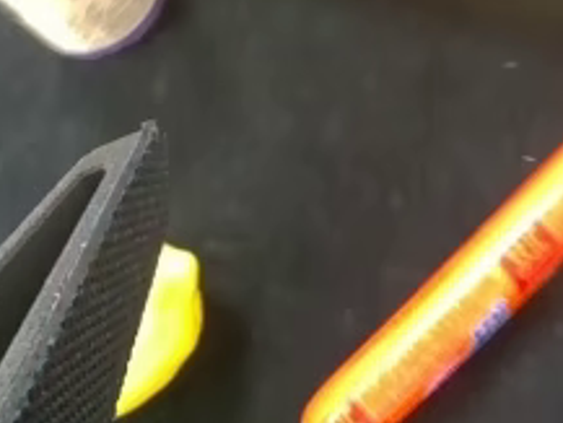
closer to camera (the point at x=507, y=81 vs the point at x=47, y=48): The point at x=507, y=81
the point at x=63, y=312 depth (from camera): 0.094m
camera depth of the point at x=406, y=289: 0.323m
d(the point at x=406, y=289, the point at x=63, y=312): 0.240m
